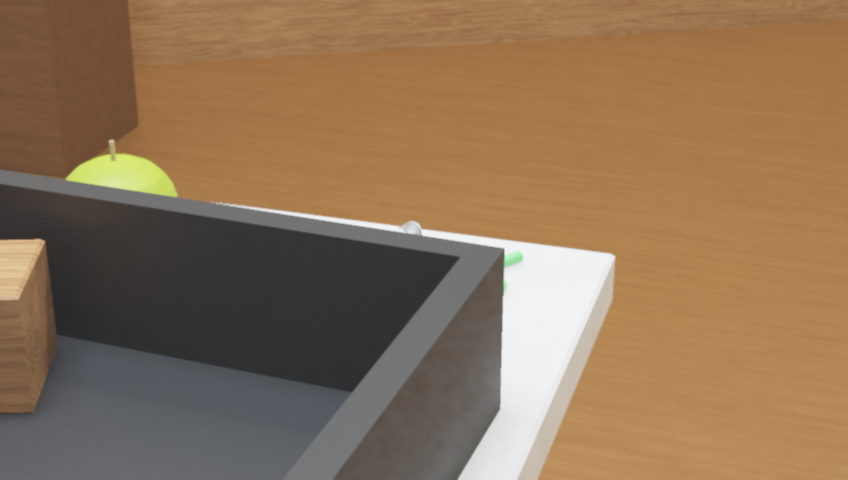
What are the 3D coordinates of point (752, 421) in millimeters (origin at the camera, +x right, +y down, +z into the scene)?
(531, 293, 2298)

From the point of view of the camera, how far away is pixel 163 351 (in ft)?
2.08

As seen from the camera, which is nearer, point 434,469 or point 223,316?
point 434,469

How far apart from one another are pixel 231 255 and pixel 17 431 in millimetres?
112

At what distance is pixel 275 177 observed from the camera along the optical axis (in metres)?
3.23

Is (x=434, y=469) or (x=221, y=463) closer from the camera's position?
(x=434, y=469)

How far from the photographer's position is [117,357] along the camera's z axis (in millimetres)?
633

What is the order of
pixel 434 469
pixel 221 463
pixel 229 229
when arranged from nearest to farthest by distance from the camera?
pixel 434 469 < pixel 221 463 < pixel 229 229

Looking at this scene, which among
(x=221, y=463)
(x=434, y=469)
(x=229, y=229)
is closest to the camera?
(x=434, y=469)

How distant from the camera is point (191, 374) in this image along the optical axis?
0.62 m

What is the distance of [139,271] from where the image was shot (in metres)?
0.62

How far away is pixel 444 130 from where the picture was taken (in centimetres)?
351.3

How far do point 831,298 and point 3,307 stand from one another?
2.33 m

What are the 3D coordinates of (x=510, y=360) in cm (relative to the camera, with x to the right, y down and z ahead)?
(3.9, 5.4, 63.7)

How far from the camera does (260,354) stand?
0.61 m

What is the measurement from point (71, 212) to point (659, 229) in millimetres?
2446

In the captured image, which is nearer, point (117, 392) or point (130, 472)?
point (130, 472)

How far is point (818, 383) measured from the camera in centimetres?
240.7

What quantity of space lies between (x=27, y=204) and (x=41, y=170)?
8.886 feet

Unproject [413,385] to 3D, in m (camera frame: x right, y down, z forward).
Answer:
(-0.004, 0.049, 0.482)

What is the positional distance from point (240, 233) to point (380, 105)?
3107mm

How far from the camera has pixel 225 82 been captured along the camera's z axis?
12.622 ft

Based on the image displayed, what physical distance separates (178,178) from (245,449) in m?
2.72
